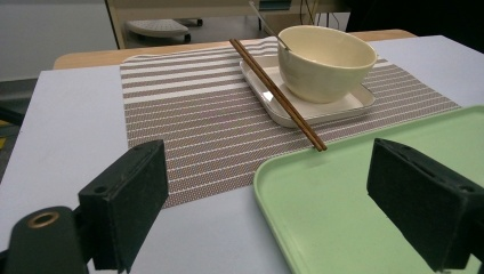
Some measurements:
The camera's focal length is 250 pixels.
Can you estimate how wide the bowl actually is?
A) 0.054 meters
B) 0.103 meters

B) 0.103 meters

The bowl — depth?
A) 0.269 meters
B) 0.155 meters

A) 0.269 meters

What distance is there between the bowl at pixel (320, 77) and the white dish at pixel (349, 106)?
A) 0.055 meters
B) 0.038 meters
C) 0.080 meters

C) 0.080 meters

